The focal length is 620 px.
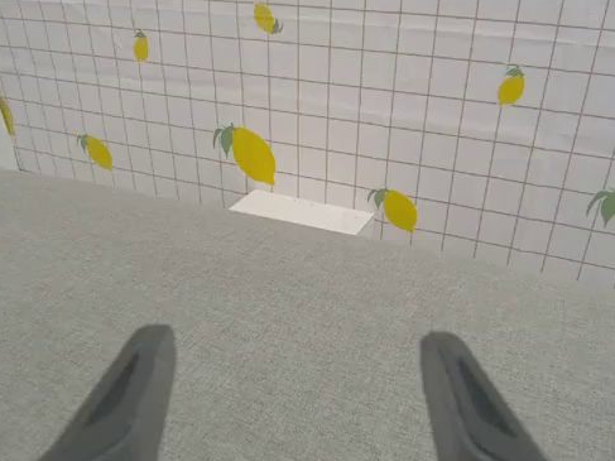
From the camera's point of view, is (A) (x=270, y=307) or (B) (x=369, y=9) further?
(B) (x=369, y=9)

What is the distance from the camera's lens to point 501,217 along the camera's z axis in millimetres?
836

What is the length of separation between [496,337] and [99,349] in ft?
0.643

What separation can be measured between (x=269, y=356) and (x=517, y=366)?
115 mm

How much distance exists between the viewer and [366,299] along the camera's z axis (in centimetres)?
33.8

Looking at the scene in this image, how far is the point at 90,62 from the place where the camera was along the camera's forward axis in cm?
102.3

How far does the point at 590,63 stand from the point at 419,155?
22.6 cm

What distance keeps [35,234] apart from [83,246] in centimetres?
4.4

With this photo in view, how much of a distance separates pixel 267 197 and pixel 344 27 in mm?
270

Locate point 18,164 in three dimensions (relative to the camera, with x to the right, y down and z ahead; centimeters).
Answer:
(-57.8, -13.0, 121.6)

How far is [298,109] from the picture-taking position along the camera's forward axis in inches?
35.40

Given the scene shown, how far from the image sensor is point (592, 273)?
0.800 m

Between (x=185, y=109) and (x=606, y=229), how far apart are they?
0.623 m

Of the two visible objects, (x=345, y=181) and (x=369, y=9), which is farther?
(x=345, y=181)

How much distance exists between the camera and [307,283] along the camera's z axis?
1.153 ft

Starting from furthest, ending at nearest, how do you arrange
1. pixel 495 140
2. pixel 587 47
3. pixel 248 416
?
pixel 495 140, pixel 587 47, pixel 248 416

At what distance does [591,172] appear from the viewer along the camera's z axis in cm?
76.6

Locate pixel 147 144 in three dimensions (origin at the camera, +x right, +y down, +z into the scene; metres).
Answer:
(-0.272, -0.142, 1.045)

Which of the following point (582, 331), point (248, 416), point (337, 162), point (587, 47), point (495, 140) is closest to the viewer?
point (248, 416)

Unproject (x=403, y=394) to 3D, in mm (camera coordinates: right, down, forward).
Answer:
(42, 72, 269)

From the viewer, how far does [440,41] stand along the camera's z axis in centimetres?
78.1

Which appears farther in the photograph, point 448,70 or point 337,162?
point 337,162

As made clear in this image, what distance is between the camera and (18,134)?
1.169 meters
